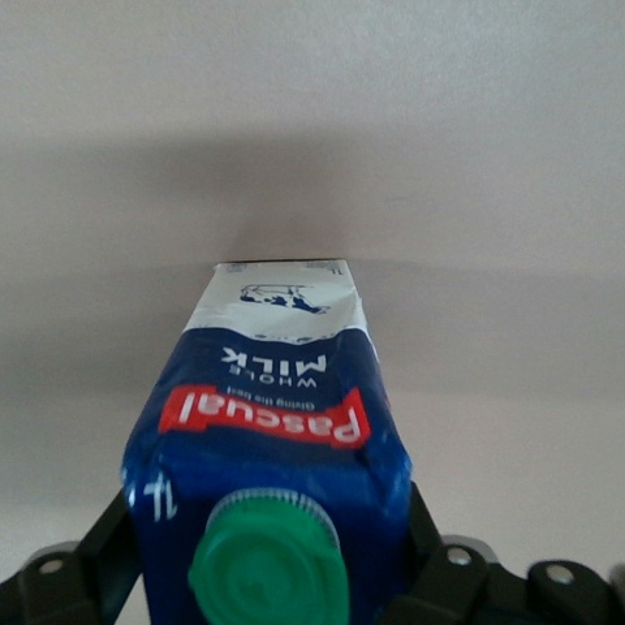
In this image, is the carton seen at 268,455 less than 0.03 metres from the tips of the fingers? Write 1 for yes and 0 for no. -> 0
